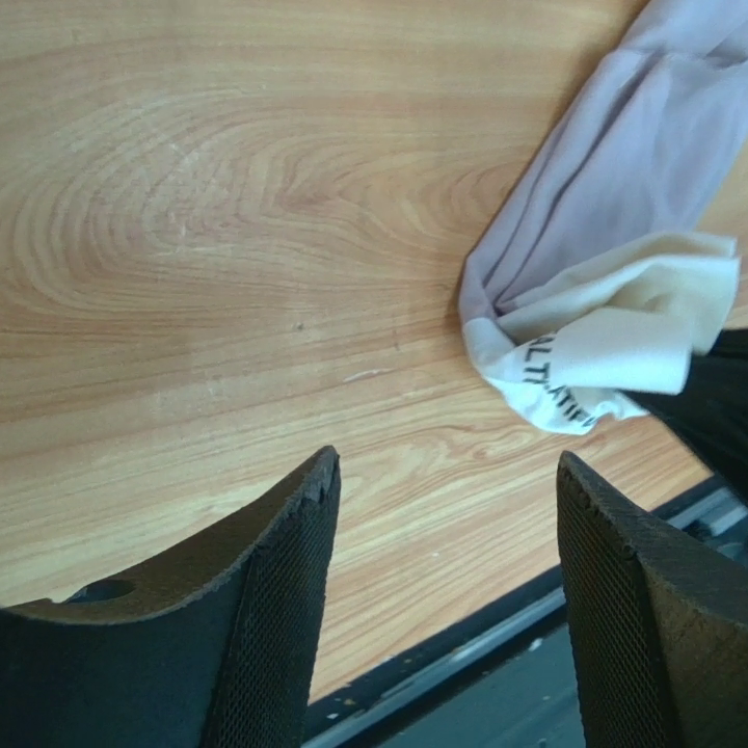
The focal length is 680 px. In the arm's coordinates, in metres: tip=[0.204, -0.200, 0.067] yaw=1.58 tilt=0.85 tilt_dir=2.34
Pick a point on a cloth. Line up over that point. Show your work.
Cloth: pixel (594, 287)
Going straight down, the gripper lands at: (307, 388)
Error right in the image ~ 0.077 m
Error up in the image ~ 0.027 m
Image right, in the arm's axes = (cos(yaw), sin(yaw)) = (cos(1.58), sin(1.58)) = (-0.009, 1.000)
Image up, in the arm's axes = (-sin(yaw), cos(yaw)) = (-1.000, -0.009)
Move = error right * image right + error up * image up = 0.077 * (-0.009, 1.000) + 0.027 * (-1.000, -0.009) = (-0.028, 0.077) m
New position = tip + move = (0.204, -0.200) + (-0.028, 0.077) = (0.176, -0.123) m
Length of the move = sqrt((-0.028)**2 + 0.077**2) = 0.082 m
Already lined up (within 0.02 m)? 0.082 >= 0.02, so no
